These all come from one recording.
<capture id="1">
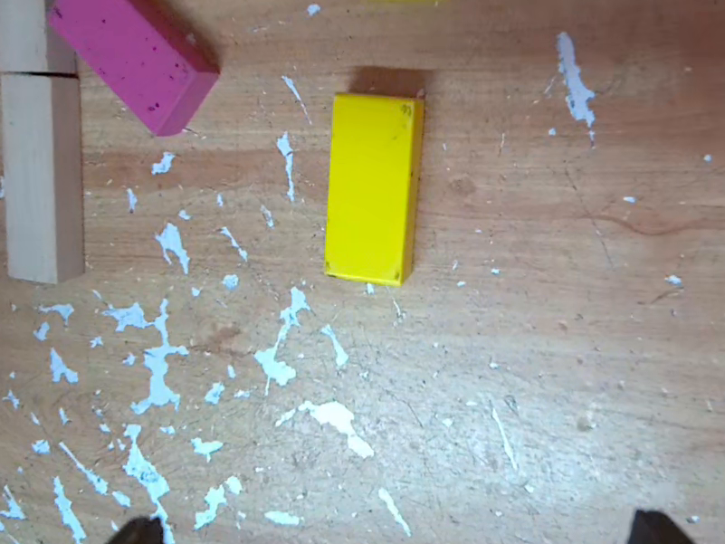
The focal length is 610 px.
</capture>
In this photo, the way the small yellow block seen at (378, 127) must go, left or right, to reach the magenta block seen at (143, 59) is left.
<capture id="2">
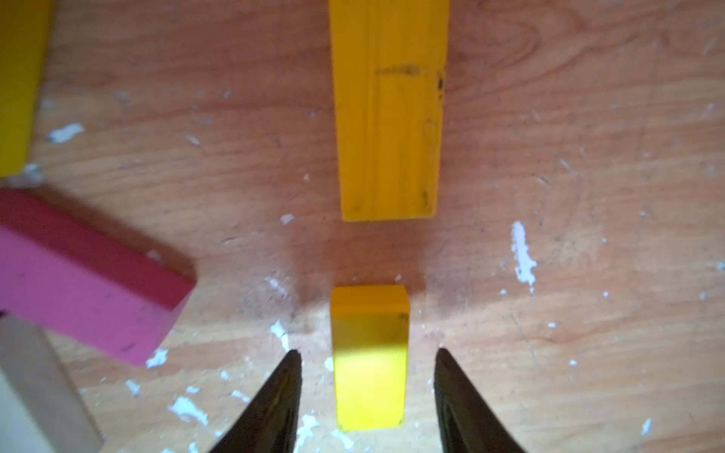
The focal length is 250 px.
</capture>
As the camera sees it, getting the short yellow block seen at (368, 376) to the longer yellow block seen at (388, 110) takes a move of 0.01 metres to the right, 0.08 metres up and 0.03 metres back.
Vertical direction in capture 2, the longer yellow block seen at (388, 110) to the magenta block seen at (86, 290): down.
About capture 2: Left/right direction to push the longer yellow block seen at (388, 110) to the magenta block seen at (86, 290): left.
